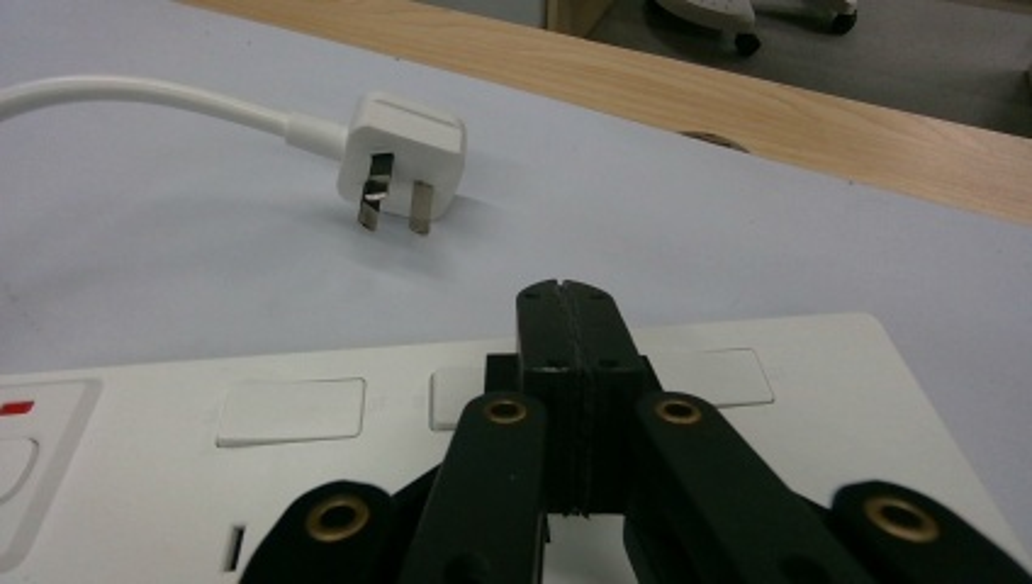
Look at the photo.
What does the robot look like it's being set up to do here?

It looks set up to pick up the plug and put it into the power strip.

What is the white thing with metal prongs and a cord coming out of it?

It is a white power plug.

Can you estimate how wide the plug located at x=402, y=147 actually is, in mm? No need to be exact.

36 millimeters, roughly.

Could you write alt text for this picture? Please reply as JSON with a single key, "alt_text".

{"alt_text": "A black gripper over a white power strip, with a white plug and its cord lying on the table beyond it."}

